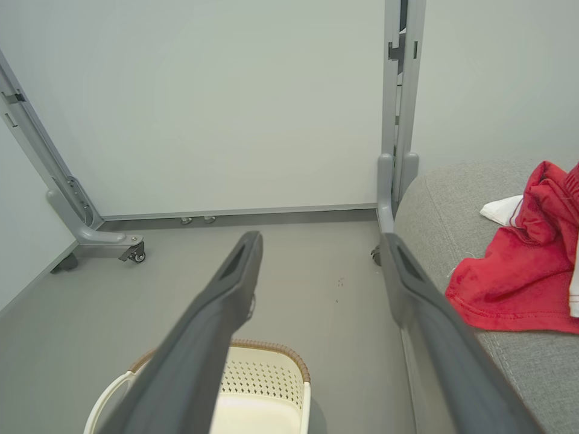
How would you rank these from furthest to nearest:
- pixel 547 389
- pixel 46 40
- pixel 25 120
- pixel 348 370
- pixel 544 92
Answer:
pixel 25 120
pixel 46 40
pixel 544 92
pixel 348 370
pixel 547 389

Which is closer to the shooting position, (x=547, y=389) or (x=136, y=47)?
(x=547, y=389)

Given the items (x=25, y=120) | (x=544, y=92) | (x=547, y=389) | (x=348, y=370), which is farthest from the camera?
(x=25, y=120)

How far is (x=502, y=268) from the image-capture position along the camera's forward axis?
0.861 ft

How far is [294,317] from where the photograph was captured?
69.2 cm

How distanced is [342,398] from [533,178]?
18.62 inches

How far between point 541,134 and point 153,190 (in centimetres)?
110.3

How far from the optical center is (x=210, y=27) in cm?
67.0

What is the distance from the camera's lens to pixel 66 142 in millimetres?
897

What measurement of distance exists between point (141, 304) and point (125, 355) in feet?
0.474

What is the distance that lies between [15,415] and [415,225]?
879 millimetres

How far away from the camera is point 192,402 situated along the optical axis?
5.8cm

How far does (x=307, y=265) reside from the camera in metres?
0.817

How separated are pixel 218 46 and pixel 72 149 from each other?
1.842ft

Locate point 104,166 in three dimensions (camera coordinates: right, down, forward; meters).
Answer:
(-0.561, -0.155, 0.927)

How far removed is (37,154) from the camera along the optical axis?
2.725 feet

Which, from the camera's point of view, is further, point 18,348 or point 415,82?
point 18,348

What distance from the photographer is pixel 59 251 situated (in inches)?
34.82

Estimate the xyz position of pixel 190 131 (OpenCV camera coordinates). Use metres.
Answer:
(-0.268, -0.236, 0.826)

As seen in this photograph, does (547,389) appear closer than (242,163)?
Yes

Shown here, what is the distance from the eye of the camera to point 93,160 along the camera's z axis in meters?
0.919

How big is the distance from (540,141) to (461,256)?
623 millimetres

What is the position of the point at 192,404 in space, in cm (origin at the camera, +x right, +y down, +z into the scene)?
(-1.9, 3.6, 5.8)
